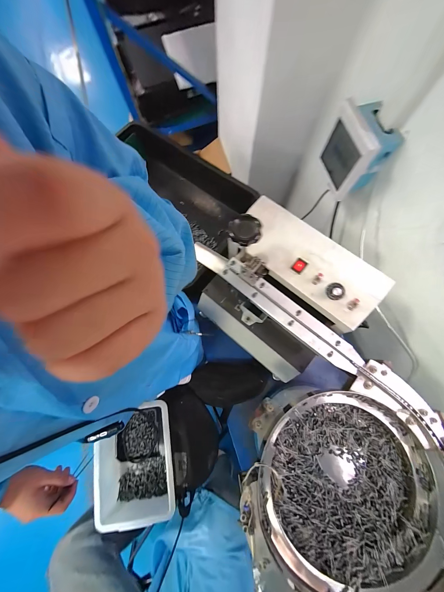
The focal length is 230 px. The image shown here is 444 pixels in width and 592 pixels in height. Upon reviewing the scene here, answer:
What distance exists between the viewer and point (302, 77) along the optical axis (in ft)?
2.958

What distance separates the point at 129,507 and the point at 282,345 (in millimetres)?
584

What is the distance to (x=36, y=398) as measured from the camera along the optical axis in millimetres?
188

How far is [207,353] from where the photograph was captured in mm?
782

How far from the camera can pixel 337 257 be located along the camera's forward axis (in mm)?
481

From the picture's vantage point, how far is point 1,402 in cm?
16.9

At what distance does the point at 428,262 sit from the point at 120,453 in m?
0.896

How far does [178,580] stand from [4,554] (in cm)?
106.8

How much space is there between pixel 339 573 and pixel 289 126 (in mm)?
1533

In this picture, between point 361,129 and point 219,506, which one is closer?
point 361,129

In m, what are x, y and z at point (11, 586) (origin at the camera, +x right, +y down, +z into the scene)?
(-0.903, 1.247, 0.969)

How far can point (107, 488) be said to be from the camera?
2.032 ft

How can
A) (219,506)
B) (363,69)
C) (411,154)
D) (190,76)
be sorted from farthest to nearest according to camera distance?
(190,76), (363,69), (219,506), (411,154)

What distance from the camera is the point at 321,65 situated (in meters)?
0.831

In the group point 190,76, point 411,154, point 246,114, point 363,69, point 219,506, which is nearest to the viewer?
point 411,154

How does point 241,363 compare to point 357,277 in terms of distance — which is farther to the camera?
point 241,363

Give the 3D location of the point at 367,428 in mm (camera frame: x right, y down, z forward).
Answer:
(310, 282, 479)

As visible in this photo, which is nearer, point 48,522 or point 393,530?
point 393,530

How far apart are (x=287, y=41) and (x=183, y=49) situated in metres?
0.514

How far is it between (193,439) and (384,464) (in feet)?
1.484

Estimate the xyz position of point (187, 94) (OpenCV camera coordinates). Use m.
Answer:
(-0.159, -0.925, 1.036)

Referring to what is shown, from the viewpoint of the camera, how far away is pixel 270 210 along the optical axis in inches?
20.56

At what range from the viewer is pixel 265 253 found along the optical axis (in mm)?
528
